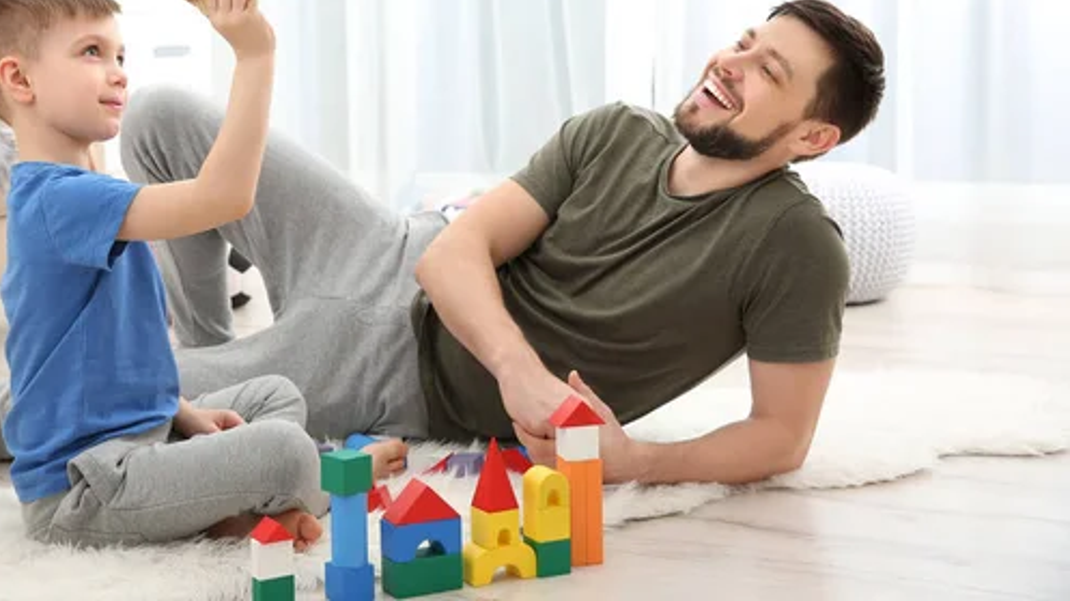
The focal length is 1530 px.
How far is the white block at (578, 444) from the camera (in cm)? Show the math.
Endpoints: (555, 443), (600, 443)
True size ~ 4.3 cm
Apparent size = 600 - 555 = 45 px
Distance from the camera = focal length * true size / apparent size = 1530 * 4.3 / 45 = 146.2 cm
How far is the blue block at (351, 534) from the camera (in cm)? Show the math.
Endpoints: (348, 495), (349, 567)
True size ~ 6.3 cm
Apparent size = sqrt((349 - 348)**2 + (567 - 495)**2) = 72 px
Distance from the camera = focal length * true size / apparent size = 1530 * 6.3 / 72 = 133.9 cm
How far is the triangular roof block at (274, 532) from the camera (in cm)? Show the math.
Endpoints: (250, 535), (292, 535)
True size ~ 3.6 cm
Apparent size = 292 - 250 = 42 px
Distance from the camera = focal length * true size / apparent size = 1530 * 3.6 / 42 = 131.1 cm
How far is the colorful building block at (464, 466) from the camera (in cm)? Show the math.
Endpoints: (448, 464), (482, 464)
True size ~ 4.1 cm
Apparent size = 482 - 448 = 34 px
Distance from the camera = focal length * true size / apparent size = 1530 * 4.1 / 34 = 184.5 cm
